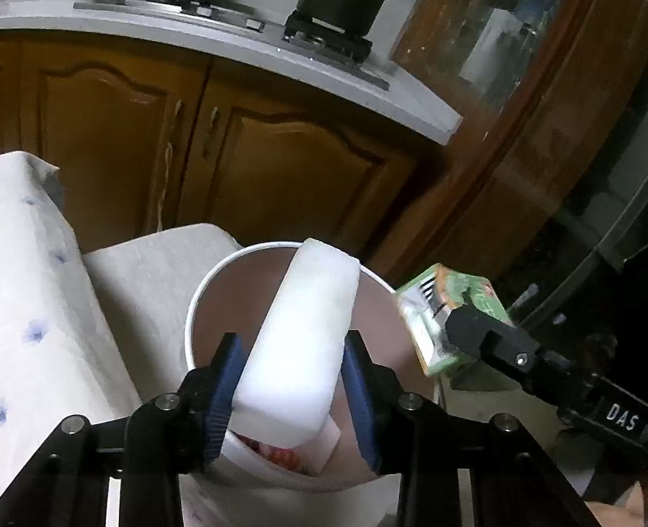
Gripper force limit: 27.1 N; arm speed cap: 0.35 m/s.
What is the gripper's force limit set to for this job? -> The gripper force limit is 27.1 N.
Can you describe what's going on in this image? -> A black gripper holds a white block over a round bin in a kitchen with wooden cabinets, while another black arm holds a small green and white box beside it.
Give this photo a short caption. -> Gripper working over a kitchen bin
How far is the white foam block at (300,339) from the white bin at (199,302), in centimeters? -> 12.6 centimetres
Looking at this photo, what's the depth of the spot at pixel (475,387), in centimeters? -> 125.7 centimetres
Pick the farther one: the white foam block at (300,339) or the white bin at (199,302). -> The white bin
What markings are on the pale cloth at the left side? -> Scattered faint blue spots
